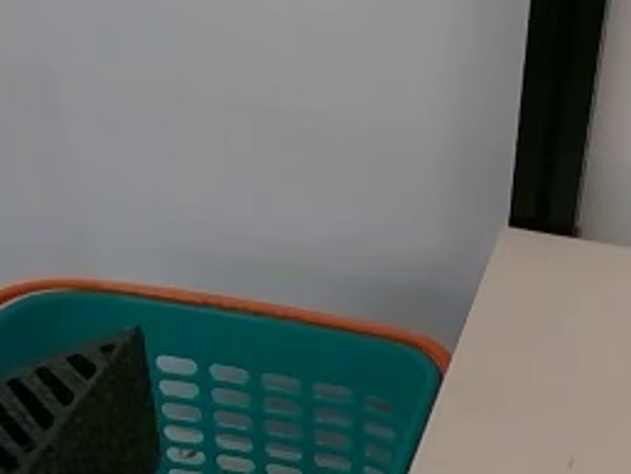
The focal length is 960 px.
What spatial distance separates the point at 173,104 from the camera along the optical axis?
26.93 inches

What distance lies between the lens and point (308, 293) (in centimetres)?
73.6

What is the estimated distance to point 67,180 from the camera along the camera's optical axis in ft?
2.47

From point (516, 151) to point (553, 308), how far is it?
12.7cm

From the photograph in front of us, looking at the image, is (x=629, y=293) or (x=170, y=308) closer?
(x=629, y=293)

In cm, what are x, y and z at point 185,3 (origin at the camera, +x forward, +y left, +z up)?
(63.9, 7.8, 14.5)

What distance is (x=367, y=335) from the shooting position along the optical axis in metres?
0.57

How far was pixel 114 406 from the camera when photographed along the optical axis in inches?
4.85

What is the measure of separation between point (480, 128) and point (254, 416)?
0.24 m

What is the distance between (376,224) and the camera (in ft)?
2.23

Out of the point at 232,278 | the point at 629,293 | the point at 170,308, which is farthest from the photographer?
the point at 232,278

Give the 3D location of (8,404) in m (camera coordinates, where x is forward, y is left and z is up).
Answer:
(0.114, 0.034, -0.019)

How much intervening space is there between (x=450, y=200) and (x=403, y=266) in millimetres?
69

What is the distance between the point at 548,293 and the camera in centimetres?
49.5

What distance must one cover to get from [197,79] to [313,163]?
0.09m

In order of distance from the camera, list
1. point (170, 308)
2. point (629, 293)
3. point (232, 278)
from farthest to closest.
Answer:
point (232, 278) → point (170, 308) → point (629, 293)

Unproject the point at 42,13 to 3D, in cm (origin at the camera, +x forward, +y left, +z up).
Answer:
(67.9, 17.3, 14.4)

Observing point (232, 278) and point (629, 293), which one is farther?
point (232, 278)

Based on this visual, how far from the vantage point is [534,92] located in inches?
21.72

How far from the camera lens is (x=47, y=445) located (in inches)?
4.22

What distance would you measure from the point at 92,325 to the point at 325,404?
14.8 cm

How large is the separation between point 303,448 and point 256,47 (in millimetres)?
261
